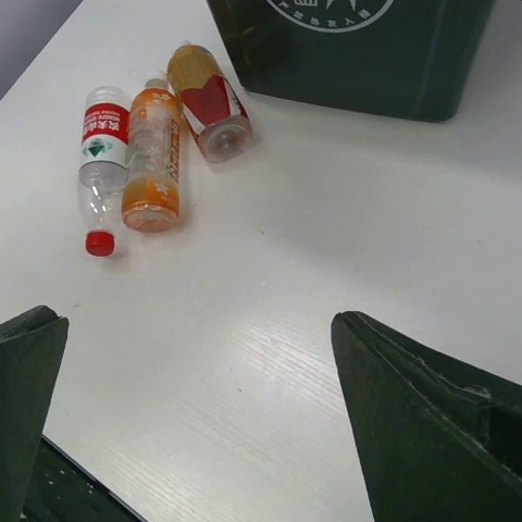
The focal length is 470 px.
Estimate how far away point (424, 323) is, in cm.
42.9
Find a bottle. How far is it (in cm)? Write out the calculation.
Position in the image: (212, 108)
Endpoints: (184, 112), (232, 88)
Apparent size = sqrt((232 - 184)^2 + (112 - 88)^2) = 54 px
Actual size ≈ 6.0 cm
Distance = focal length * actual size / apparent size = 470 * 6.0 / 54 = 52.2 cm
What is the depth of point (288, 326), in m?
0.46
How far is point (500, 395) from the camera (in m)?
0.08
